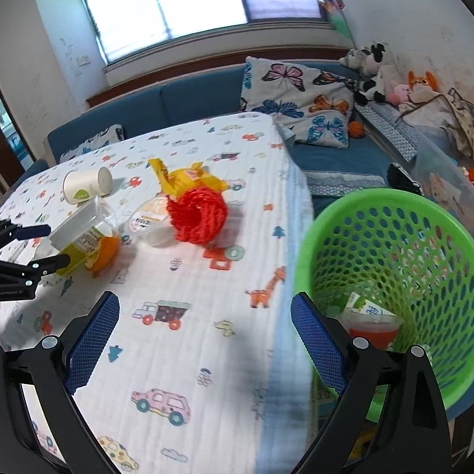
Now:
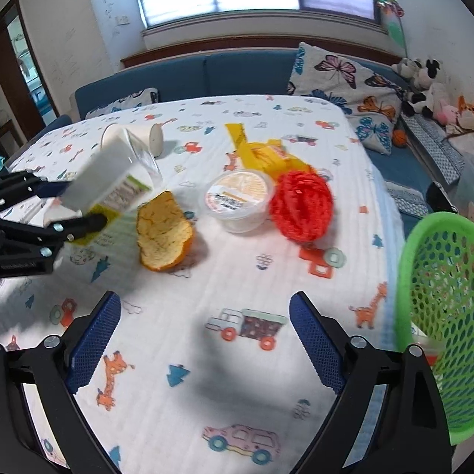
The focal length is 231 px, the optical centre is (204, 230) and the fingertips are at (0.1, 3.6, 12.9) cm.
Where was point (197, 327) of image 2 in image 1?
[127, 317]
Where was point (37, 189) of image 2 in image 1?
[16, 234]
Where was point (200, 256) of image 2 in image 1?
[131, 266]
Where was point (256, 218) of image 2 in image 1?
[165, 232]
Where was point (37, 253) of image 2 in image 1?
[22, 283]
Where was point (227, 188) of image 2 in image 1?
[145, 212]
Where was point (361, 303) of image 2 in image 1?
[256, 287]
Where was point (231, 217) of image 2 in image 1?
[144, 234]
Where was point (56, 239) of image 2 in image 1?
[35, 274]
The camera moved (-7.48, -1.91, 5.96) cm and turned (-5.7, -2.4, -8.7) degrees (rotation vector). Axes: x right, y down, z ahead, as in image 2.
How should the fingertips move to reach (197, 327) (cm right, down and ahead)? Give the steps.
In image 1: (127, 317)
Lens distortion: too large to triangulate
Estimated depth ≈ 16.5 cm
Right of the camera ≈ -0.5 cm
Down from the camera ≈ 7.3 cm
From the fingertips = (right, down, depth) - fingertips = (-0.5, 7.3, 16.5) - (0.1, 3.6, 12.9) = (-0.6, 3.7, 3.6) cm
Would closing now pinch that exact spot? no
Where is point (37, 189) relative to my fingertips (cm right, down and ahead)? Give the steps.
In image 1: (16, 234)
Lens distortion: too large to triangulate
Estimated depth ≈ 18.3 cm
Right of the camera ≈ -16.7 cm
Down from the camera ≈ -4.1 cm
From the fingertips = (right, down, depth) - fingertips = (-16.7, -4.1, 18.3) - (0.1, 3.6, 12.9) = (-16.8, -7.7, 5.4) cm
Would closing now pinch that exact spot? no
